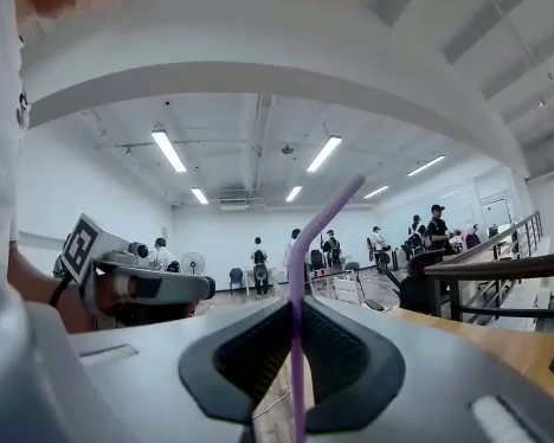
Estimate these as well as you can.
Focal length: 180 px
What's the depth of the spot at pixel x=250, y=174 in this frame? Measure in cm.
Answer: 491.3 centimeters.
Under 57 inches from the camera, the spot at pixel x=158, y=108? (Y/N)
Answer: N
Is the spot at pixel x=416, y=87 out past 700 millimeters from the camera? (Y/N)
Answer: Y
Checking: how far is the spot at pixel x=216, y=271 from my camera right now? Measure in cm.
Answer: Approximately 578.3 centimeters.
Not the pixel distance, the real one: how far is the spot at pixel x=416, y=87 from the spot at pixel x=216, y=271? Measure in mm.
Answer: It comes to 6383 millimeters.
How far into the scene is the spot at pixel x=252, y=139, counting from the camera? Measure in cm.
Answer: 333.5 centimeters from the camera.
